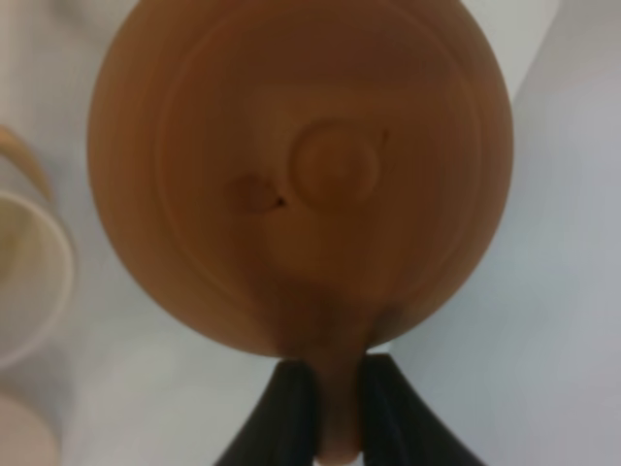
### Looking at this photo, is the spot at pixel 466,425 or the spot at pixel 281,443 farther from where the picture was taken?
spot at pixel 466,425

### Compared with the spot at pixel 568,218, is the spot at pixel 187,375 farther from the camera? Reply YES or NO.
NO

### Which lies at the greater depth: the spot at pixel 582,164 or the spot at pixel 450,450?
spot at pixel 582,164

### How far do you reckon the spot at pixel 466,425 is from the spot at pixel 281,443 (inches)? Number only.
12.8

